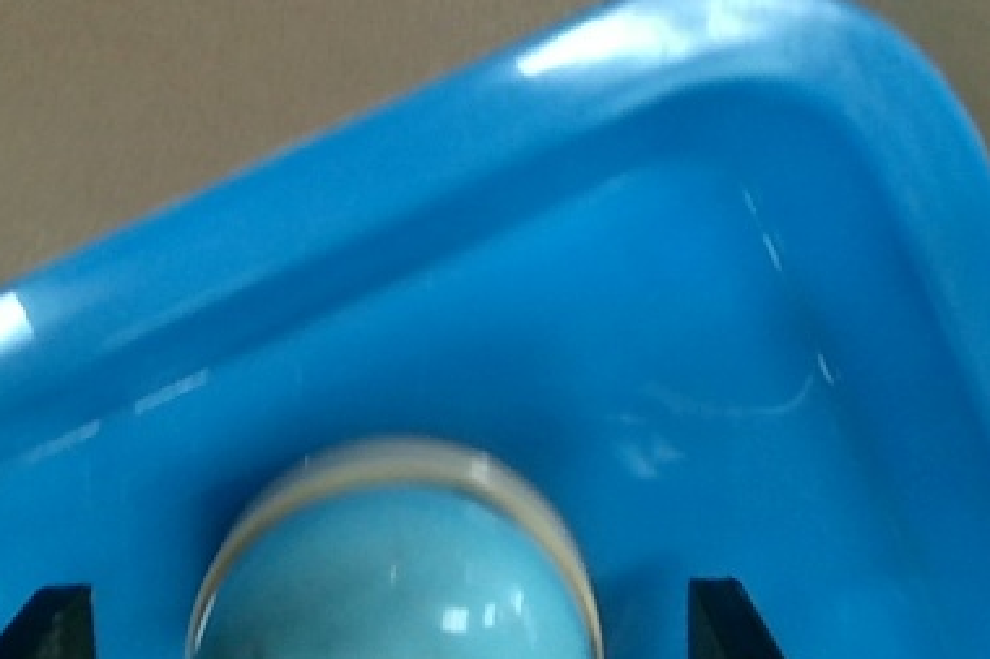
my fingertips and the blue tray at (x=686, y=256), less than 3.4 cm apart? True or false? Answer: false
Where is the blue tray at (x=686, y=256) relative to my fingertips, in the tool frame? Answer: 4.8 cm right; 5.6 cm up; 0.6 cm forward
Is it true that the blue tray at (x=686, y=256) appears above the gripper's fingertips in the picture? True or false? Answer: true
